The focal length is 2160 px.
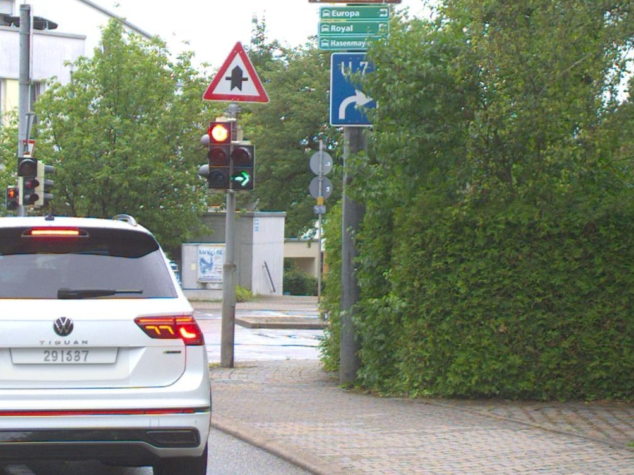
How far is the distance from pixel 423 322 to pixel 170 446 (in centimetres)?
917

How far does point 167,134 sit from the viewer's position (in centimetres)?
5299

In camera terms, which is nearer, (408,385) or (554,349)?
(554,349)

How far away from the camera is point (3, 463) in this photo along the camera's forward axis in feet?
37.7

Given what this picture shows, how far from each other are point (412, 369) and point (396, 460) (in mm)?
6309

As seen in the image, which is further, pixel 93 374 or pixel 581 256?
pixel 581 256

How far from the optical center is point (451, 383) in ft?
66.0

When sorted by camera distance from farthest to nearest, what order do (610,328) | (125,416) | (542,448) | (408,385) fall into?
(408,385) → (610,328) → (542,448) → (125,416)

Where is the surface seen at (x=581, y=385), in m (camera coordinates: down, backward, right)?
(1.35, -19.82, 2.41)

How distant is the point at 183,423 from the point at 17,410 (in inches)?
35.0

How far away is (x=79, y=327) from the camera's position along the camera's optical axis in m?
11.4

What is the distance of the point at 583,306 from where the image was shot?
64.8 feet

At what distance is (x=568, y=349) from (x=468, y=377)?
37.4 inches

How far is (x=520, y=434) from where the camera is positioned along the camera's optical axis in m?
16.3

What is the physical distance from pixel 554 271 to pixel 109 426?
29.7 feet

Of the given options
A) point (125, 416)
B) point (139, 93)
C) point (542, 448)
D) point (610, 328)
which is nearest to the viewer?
point (125, 416)

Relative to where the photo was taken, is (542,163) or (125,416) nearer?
(125,416)

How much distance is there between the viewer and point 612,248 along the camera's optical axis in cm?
1971

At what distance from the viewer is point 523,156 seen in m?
20.5

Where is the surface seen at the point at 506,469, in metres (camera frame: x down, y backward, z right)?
(1.48, -13.94, 1.22)

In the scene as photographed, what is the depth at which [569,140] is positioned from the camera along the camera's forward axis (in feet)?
65.0

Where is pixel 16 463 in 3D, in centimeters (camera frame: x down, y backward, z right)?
(119, -1136, -158)

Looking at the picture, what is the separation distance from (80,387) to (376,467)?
3434 mm
